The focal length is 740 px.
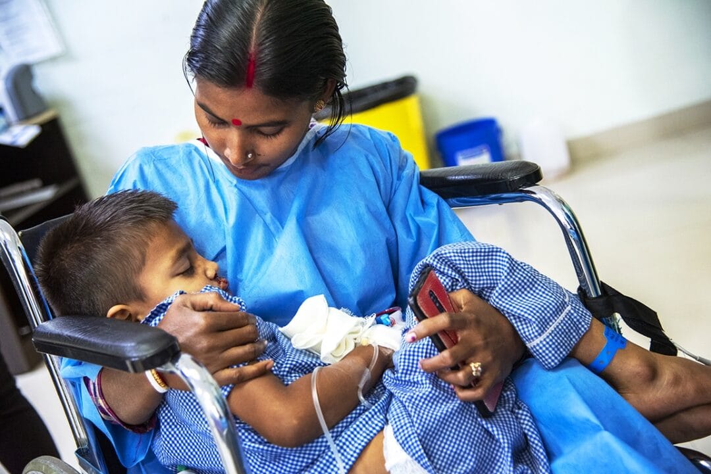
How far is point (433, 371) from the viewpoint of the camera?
3.29ft

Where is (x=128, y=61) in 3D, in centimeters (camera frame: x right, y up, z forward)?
(-108, 84, 353)

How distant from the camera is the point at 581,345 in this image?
43.2 inches

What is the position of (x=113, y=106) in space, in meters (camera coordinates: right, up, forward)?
(-1.18, 0.63, 3.59)

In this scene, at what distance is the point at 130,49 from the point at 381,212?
2.54 metres

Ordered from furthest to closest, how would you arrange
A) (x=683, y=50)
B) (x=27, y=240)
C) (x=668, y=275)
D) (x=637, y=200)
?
1. (x=683, y=50)
2. (x=637, y=200)
3. (x=668, y=275)
4. (x=27, y=240)

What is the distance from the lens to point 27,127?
3.21m

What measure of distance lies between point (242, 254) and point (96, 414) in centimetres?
36

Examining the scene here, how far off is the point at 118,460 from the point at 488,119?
110 inches

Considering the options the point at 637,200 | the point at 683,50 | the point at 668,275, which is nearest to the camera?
the point at 668,275

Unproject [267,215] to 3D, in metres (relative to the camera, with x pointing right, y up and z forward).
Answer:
(-0.16, 0.04, 1.33)

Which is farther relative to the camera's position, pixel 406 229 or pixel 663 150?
pixel 663 150

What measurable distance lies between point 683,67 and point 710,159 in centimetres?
66

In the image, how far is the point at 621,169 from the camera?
338cm

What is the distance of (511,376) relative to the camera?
112 cm

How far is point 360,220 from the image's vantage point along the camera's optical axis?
53.3 inches

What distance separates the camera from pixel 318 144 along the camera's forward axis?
142 cm

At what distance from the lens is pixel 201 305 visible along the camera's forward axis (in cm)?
101

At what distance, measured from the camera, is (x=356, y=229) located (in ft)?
4.41

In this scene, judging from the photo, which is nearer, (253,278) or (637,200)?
(253,278)

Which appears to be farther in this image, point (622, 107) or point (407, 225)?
point (622, 107)

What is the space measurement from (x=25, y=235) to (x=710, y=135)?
3.16m

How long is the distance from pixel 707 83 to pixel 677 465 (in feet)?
10.1
